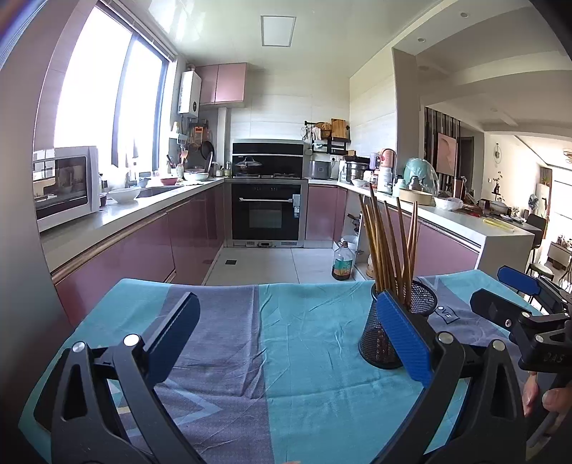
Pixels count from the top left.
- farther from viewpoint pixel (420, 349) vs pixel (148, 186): pixel (148, 186)
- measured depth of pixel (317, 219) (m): 2.38
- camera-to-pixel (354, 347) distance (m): 0.26
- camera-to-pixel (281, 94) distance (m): 2.40
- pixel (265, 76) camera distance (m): 2.31
